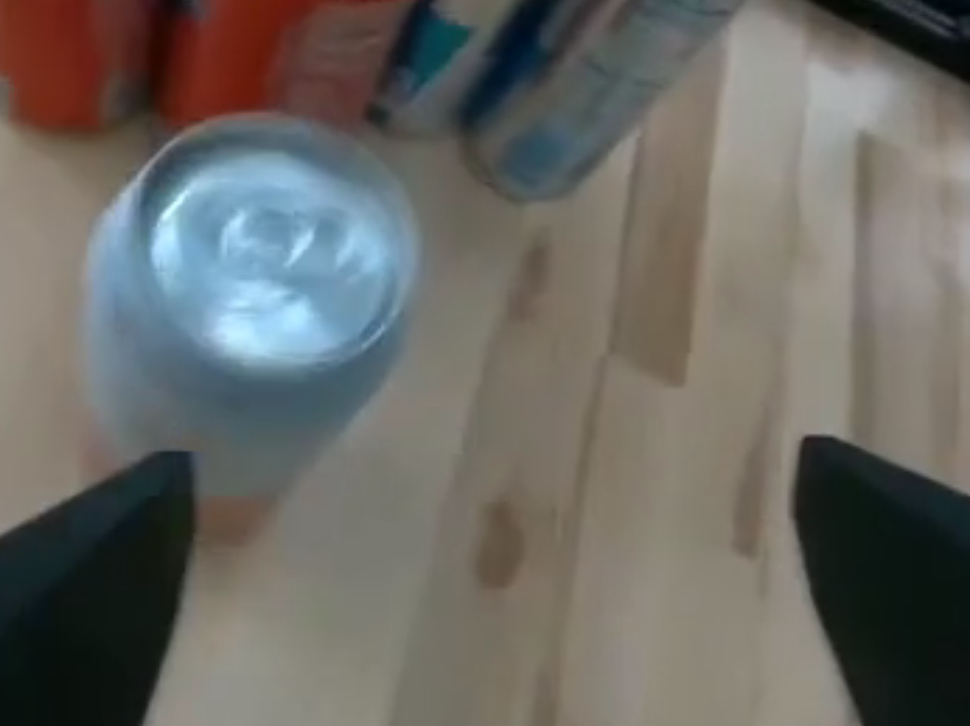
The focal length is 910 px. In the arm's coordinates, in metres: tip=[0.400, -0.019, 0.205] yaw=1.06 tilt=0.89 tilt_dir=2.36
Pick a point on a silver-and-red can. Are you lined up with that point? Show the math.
Silver-and-red can: pixel (250, 292)
Going straight down, the gripper lands at: (235, 687)
Error right in the image ≈ -0.021 m
Error up in the image ≈ 0.055 m
Image right, in the arm's axes = (cos(yaw), sin(yaw)) = (cos(1.06), sin(1.06)) = (0.489, 0.872)
Image up, in the arm's axes = (-sin(yaw), cos(yaw)) = (-0.872, 0.489)
Move = error right × image right + error up × image up = -0.021 × (0.489, 0.872) + 0.055 × (-0.872, 0.489) = (-0.058, 0.009) m
Goal = tip + move = (0.400, -0.019) + (-0.058, 0.009) = (0.342, -0.010) m
Length of the move = √((-0.058)² + 0.009²) = 0.059 m
Lined up (within 0.02 m)? 0.059 ≥ 0.02, so no
